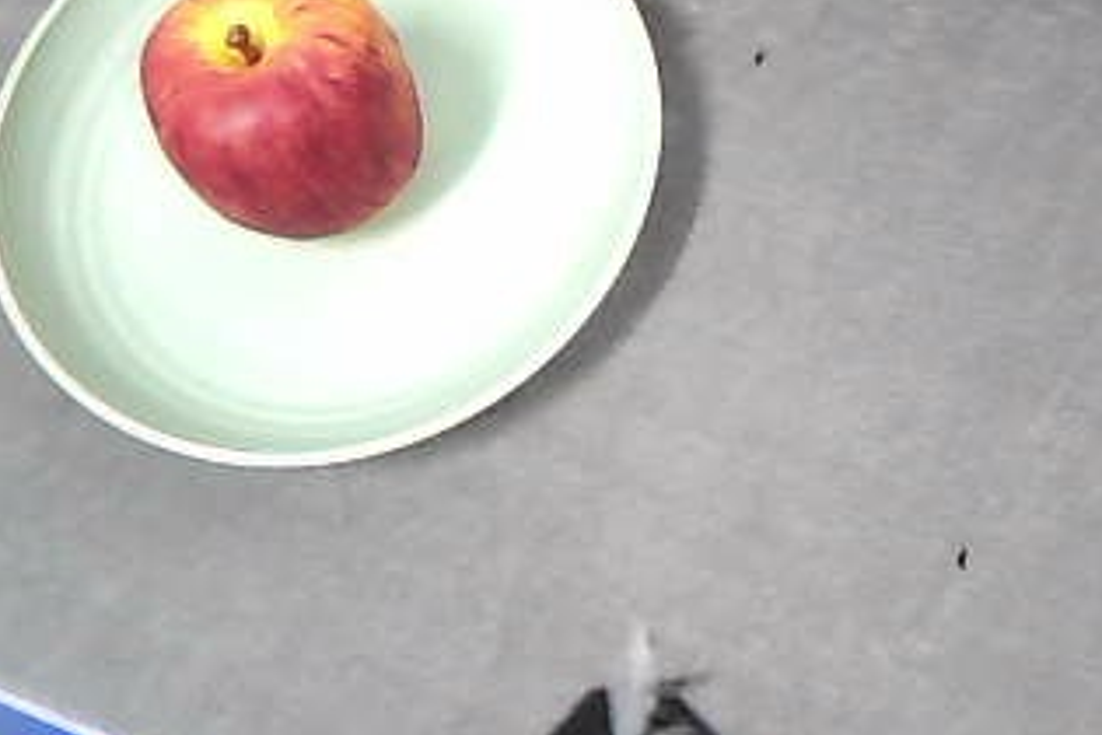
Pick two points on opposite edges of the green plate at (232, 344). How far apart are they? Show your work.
True span ≈ 19.9 cm
Edge pixels: (8, 316), (631, 5)
Span in the image = sqrt((631 - 8)^2 + (316 - 5)^2) = 696 px
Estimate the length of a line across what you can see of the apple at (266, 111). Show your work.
True span ≈ 6.7 cm
Edge pixels: (180, 169), (390, 30)
Span in the image = sqrt((390 - 180)^2 + (169 - 30)^2) = 252 px
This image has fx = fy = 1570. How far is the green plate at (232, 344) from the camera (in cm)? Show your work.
Distance from the camera = focal length * true span / span in the image = 1570 * 19.9 / 696 = 44.9 cm
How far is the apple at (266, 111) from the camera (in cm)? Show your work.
Distance from the camera = focal length * true span / span in the image = 1570 * 6.7 / 252 = 41.7 cm
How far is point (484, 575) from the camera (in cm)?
43.3
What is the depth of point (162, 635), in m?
0.435
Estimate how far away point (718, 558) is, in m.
0.427
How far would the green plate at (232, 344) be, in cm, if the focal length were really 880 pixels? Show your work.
Distance from the camera = focal length * true span / span in the image = 880 * 19.9 / 696 = 25.2 cm
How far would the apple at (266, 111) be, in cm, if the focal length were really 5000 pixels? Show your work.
Distance from the camera = focal length * true span / span in the image = 5000 * 6.7 / 252 = 132.9 cm
